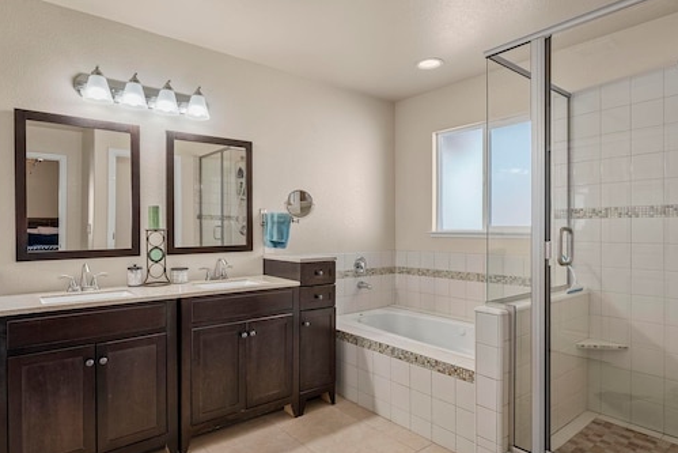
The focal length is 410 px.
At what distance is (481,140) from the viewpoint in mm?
3601

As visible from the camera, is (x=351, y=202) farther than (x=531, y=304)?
Yes

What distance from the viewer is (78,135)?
238cm

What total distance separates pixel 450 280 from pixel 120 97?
2.90 m

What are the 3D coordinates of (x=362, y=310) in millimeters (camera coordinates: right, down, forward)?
(208, 784, 3776)

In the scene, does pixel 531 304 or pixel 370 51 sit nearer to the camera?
pixel 531 304

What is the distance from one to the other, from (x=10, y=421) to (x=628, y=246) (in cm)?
314

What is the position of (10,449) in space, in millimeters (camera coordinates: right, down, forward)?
(-1462, 991, 1728)

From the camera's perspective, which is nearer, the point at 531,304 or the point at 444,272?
the point at 531,304

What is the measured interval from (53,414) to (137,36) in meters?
2.24

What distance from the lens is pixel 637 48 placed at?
241 cm

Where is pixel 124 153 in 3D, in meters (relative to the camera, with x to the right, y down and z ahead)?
(-1.36, -0.46, 2.53)

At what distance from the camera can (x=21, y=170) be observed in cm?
218

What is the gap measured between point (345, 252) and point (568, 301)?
194cm

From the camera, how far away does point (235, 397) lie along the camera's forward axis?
242cm

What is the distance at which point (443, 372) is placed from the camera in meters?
2.38

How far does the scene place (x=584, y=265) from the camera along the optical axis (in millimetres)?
2252

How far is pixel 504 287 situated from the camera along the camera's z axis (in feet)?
7.43

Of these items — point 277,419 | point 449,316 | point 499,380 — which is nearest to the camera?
point 499,380

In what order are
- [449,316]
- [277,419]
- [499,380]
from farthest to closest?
[449,316] > [277,419] > [499,380]

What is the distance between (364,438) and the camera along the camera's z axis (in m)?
2.46

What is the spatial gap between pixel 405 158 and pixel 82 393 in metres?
3.26

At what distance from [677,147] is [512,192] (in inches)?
30.8
